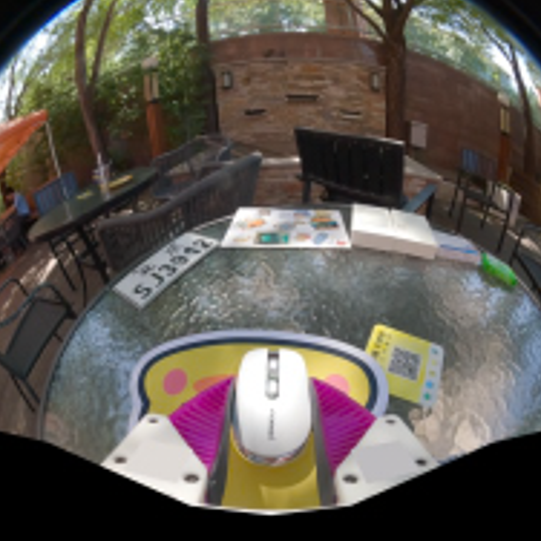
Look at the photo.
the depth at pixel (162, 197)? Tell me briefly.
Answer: Along the camera's viewing axis, pixel (162, 197) is 1.67 metres out.
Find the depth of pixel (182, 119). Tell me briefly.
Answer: From where the picture was taken, pixel (182, 119) is about 2.88 metres away.
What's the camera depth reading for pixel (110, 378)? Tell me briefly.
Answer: The distance from the camera to pixel (110, 378) is 0.21 metres.
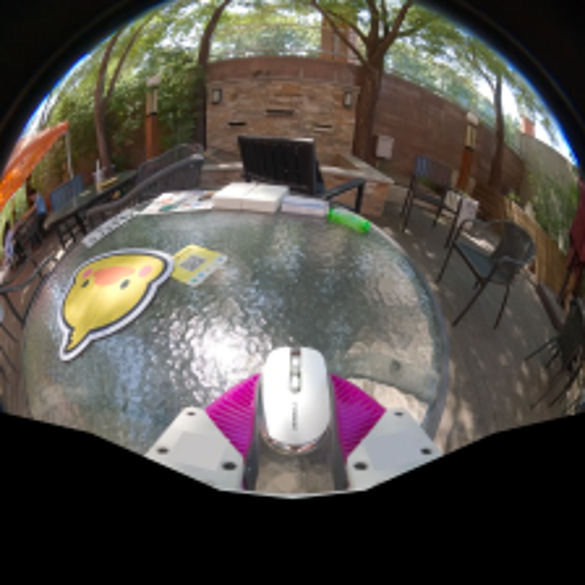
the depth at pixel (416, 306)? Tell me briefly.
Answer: Along the camera's viewing axis, pixel (416, 306) is 0.29 metres out.
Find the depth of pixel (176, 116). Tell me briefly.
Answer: From where the picture was taken, pixel (176, 116) is about 2.35 metres away.
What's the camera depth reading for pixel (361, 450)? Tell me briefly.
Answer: The distance from the camera to pixel (361, 450) is 0.07 metres.
